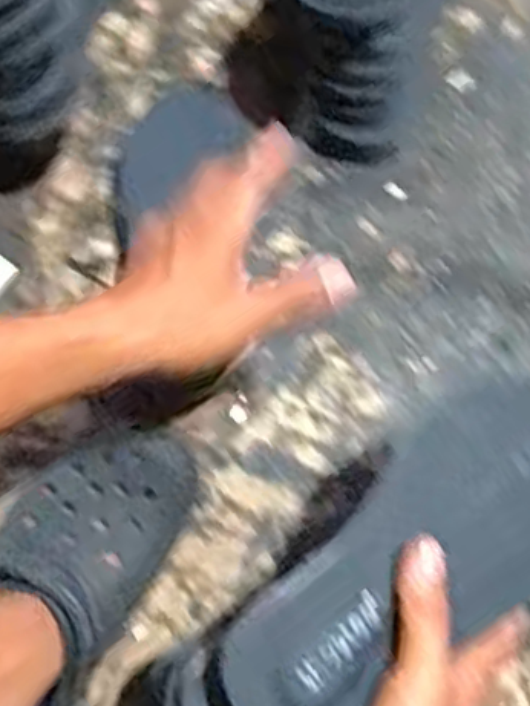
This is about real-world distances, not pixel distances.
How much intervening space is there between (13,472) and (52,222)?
17.8 centimetres

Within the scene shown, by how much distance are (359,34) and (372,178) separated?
0.365ft

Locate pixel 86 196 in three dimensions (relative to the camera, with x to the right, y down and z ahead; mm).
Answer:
(-129, -114, 628)

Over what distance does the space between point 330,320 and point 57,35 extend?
0.860 feet

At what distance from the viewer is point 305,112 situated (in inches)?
23.96

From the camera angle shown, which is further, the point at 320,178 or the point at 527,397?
the point at 320,178

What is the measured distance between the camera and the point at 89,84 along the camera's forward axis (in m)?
0.656

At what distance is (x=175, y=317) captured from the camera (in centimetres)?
42.0

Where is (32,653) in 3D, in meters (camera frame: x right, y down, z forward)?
(-0.128, 0.165, 0.494)

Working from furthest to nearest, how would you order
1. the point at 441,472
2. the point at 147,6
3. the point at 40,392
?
the point at 147,6
the point at 441,472
the point at 40,392

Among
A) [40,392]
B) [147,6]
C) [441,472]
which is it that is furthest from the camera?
[147,6]

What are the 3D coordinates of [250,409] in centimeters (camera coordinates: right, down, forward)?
(-1.0, 3.8, 60.1)

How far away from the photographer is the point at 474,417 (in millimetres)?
460

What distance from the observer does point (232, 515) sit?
0.587 meters

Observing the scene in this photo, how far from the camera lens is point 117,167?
62.9 centimetres

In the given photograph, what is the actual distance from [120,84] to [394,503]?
1.289ft

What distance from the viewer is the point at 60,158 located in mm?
638

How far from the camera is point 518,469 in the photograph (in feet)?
1.508

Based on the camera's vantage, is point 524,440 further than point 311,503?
No

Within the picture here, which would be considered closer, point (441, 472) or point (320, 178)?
point (441, 472)

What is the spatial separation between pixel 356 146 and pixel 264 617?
1.132 feet

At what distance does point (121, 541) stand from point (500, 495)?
0.731 ft

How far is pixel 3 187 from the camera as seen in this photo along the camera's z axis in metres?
0.638
